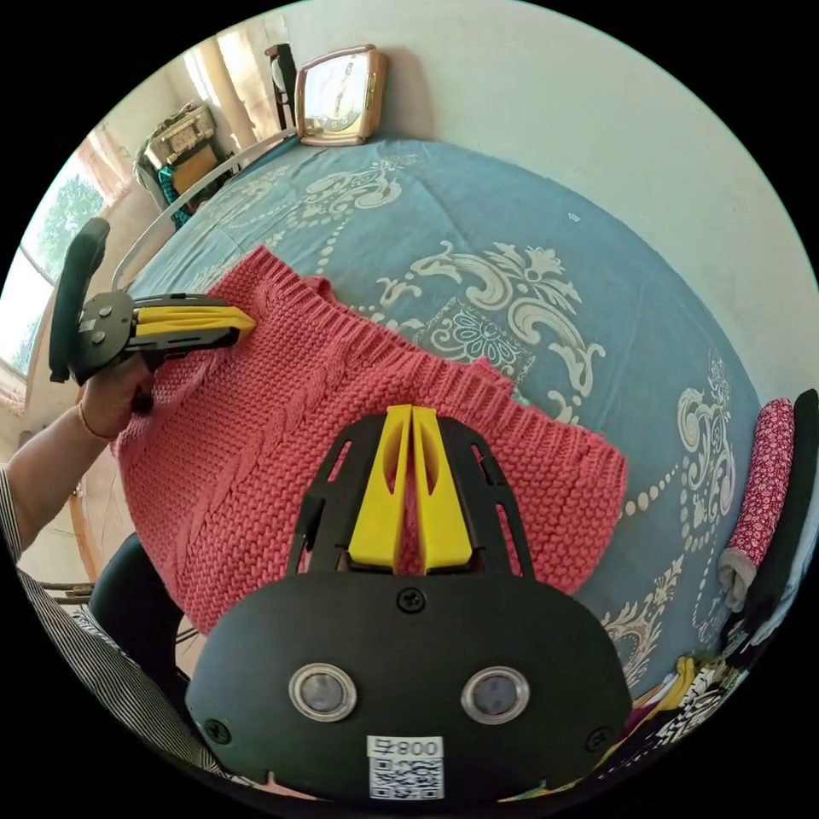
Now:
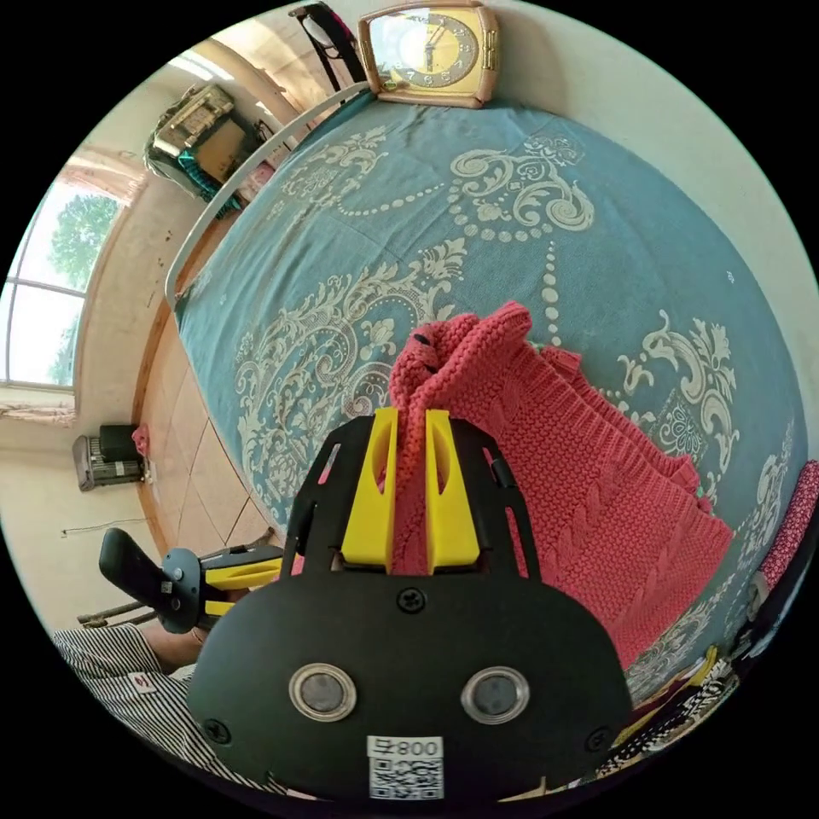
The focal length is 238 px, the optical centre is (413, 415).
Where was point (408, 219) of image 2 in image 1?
[261, 225]
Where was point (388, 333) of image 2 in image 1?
hidden
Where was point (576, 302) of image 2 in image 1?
[347, 250]
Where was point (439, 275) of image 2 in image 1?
hidden
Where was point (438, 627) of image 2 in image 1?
on the gripper
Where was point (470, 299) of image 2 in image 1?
hidden
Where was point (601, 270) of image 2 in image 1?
[381, 227]
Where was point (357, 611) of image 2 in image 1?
on the gripper
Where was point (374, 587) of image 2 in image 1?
on the gripper
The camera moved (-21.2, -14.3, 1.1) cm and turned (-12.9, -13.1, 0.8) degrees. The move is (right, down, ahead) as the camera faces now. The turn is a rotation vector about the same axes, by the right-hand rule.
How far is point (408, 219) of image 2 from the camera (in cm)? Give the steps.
Same point in image 1: (261, 225)
Lens distortion: too large to triangulate
Depth ≈ 26.3 cm
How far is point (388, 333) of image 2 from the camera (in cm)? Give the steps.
Same point in image 1: hidden, so can't triangulate
Depth ≈ 27.0 cm
